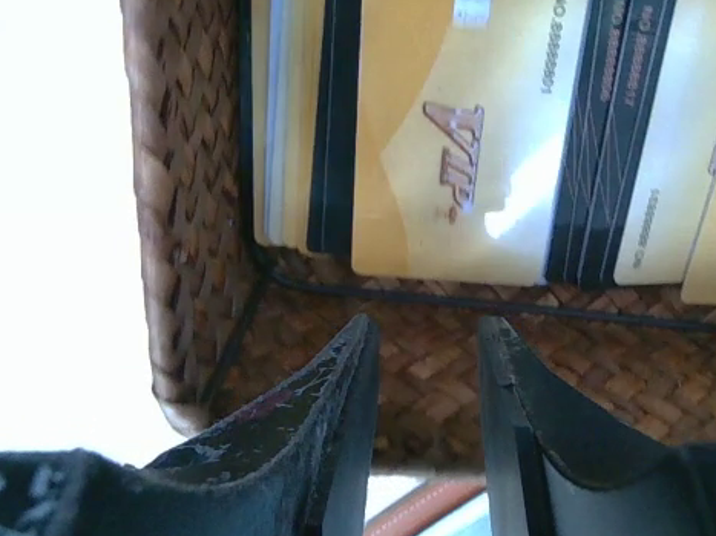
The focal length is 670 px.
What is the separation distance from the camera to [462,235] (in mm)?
182

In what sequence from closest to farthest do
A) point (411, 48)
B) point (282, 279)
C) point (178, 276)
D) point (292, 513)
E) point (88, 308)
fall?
point (292, 513), point (178, 276), point (411, 48), point (282, 279), point (88, 308)

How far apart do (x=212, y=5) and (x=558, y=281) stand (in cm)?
11.6

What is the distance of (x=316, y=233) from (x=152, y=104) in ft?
0.26

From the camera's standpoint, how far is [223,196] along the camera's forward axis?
6.84 inches

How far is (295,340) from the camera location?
18.2 cm

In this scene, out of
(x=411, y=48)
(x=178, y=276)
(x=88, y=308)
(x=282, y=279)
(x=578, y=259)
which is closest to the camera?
(x=178, y=276)

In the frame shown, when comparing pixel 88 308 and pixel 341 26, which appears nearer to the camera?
pixel 341 26

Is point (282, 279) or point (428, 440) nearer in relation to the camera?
point (428, 440)

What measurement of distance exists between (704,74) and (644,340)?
8.3 cm

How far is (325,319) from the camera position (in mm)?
195

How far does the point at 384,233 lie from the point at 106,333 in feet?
0.35

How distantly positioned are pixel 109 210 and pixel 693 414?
17.7 centimetres

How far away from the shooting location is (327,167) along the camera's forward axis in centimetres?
17.8

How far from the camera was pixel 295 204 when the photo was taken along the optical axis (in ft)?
0.60

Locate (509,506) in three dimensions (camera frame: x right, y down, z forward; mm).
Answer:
(22, 34, 94)

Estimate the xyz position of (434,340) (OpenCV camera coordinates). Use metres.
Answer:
(0.022, 0.021, 0.189)

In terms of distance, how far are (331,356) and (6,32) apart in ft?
0.46

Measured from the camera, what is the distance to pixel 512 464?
0.09m

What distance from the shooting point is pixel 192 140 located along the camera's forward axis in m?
0.14

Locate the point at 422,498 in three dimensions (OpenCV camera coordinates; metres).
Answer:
(0.025, 0.087, 0.252)

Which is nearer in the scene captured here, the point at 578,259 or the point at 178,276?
the point at 178,276

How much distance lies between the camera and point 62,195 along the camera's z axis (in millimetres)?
211
